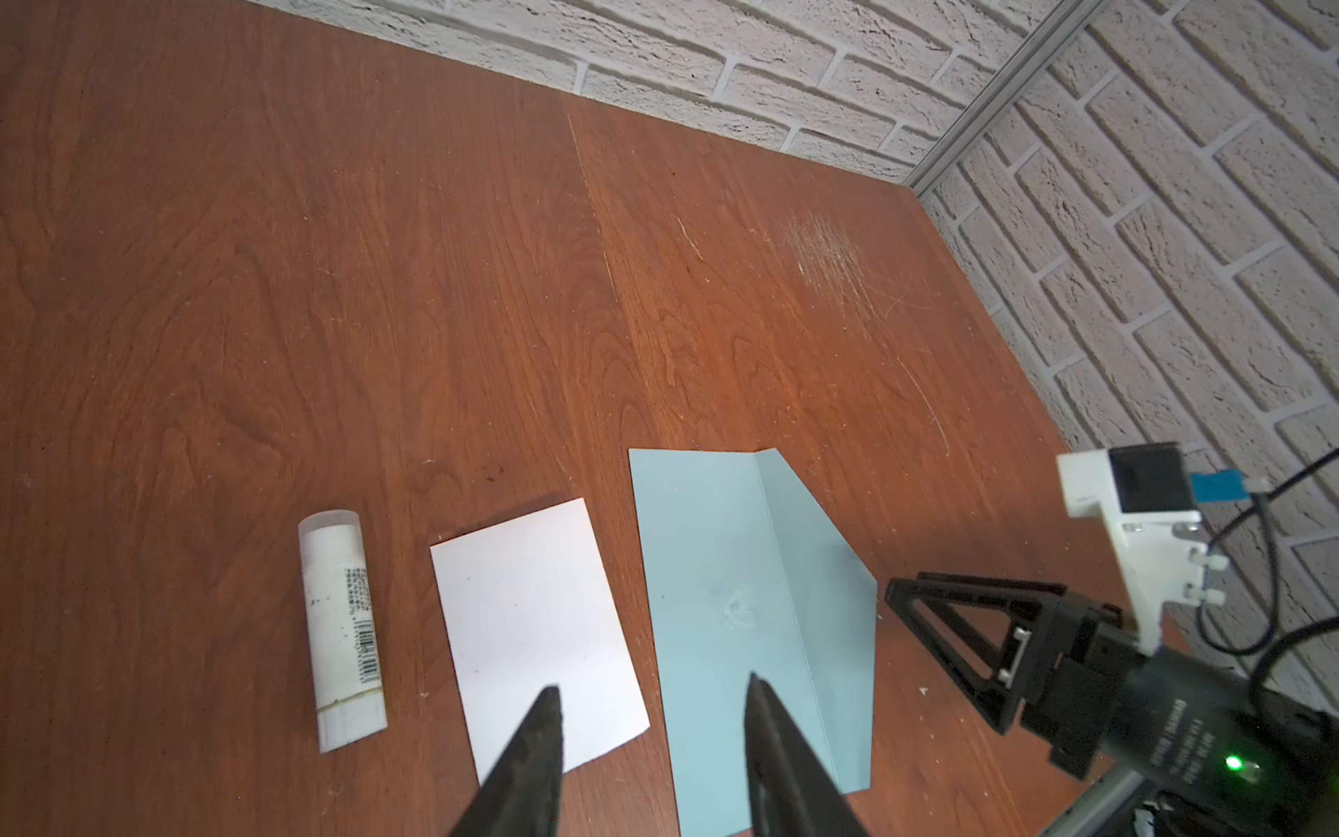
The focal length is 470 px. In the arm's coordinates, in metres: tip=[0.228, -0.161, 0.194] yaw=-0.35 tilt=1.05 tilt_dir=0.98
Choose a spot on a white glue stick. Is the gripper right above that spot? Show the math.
White glue stick: pixel (346, 667)
Where the gripper would land: (513, 729)
Error right in the image ≈ -0.078 m
Error up in the image ≈ 0.022 m
Image right, in the arm's axes = (cos(yaw), sin(yaw)) = (cos(-0.35), sin(-0.35)) = (0.939, -0.343)
Image up, in the arm's axes = (-sin(yaw), cos(yaw)) = (0.343, 0.939)
Move = error right * image right + error up * image up = -0.078 * (0.939, -0.343) + 0.022 * (0.343, 0.939) = (-0.066, 0.047) m
Goal = tip + move = (0.228, -0.161) + (-0.066, 0.047) = (0.162, -0.114) m
Length of the move = sqrt((-0.066)^2 + 0.047^2) = 0.081 m
Lined up (within 0.02 m)? 0.081 >= 0.02, so no
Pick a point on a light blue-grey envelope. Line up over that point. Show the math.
Light blue-grey envelope: pixel (760, 585)
Where the gripper would land: (513, 729)
Error right in the image ≈ 0.160 m
Error up in the image ≈ 0.082 m
Image right, in the arm's axes = (cos(yaw), sin(yaw)) = (cos(-0.35), sin(-0.35)) = (0.939, -0.343)
Image up, in the arm's axes = (-sin(yaw), cos(yaw)) = (0.343, 0.939)
Move = error right * image right + error up * image up = 0.160 * (0.939, -0.343) + 0.082 * (0.343, 0.939) = (0.178, 0.022) m
Goal = tip + move = (0.228, -0.161) + (0.178, 0.022) = (0.406, -0.139) m
Length of the move = sqrt(0.178^2 + 0.022^2) = 0.179 m
Lined up to begin with (within 0.02 m)? 0.179 >= 0.02, so no
